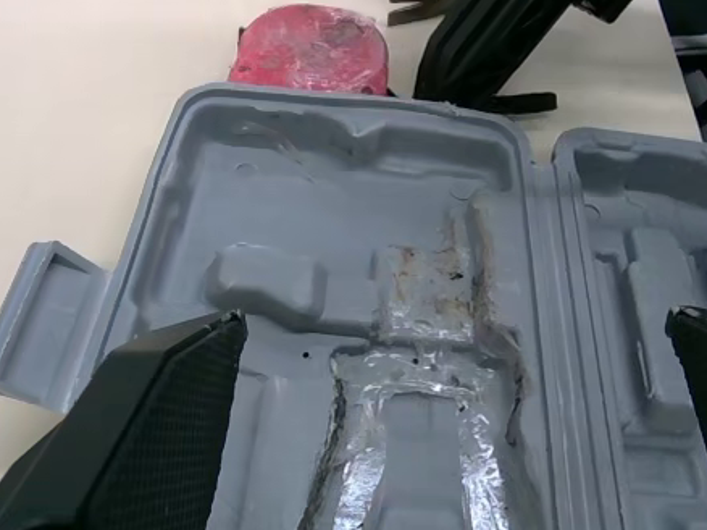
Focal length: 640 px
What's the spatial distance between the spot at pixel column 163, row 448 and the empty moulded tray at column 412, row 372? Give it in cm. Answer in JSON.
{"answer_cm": 12}
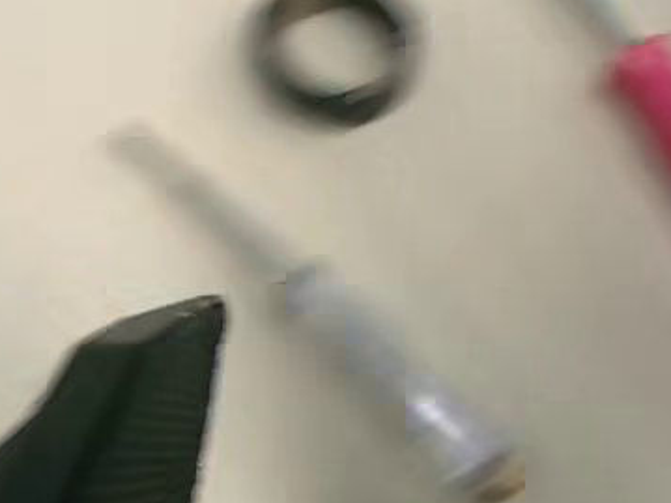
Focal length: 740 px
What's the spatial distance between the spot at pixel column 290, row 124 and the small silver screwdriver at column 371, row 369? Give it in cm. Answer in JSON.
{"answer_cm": 7}
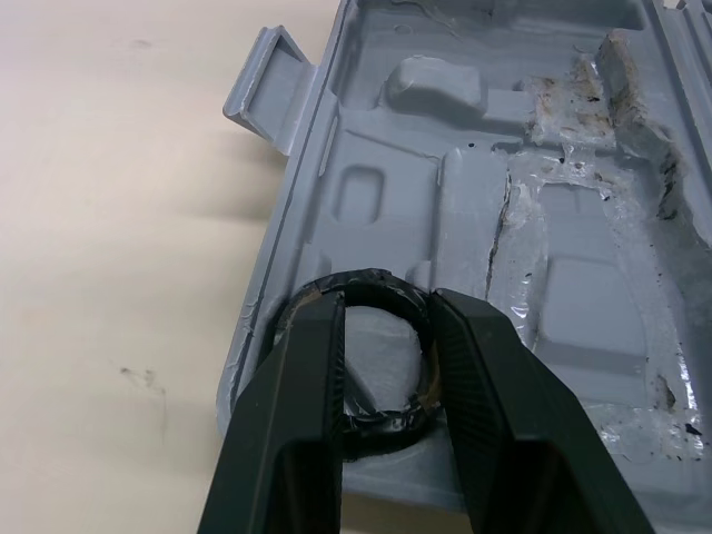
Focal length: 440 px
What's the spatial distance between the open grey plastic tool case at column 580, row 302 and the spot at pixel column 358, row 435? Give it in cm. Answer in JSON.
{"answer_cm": 7}
